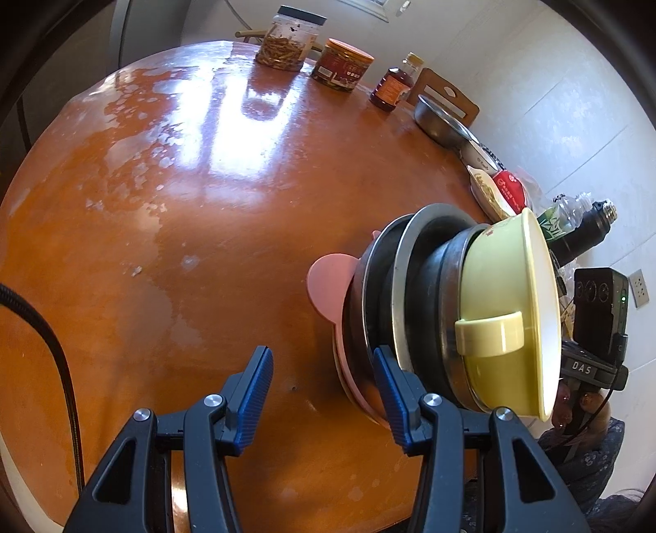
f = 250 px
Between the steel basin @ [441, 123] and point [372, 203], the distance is 0.388 metres.
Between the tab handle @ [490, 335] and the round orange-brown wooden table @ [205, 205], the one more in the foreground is the tab handle.
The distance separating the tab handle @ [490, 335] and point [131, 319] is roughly 0.178 metres.
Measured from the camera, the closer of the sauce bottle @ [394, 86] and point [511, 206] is the sauce bottle @ [394, 86].
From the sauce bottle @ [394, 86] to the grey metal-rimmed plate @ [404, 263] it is 0.475 metres.
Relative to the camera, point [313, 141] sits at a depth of 0.256 metres.
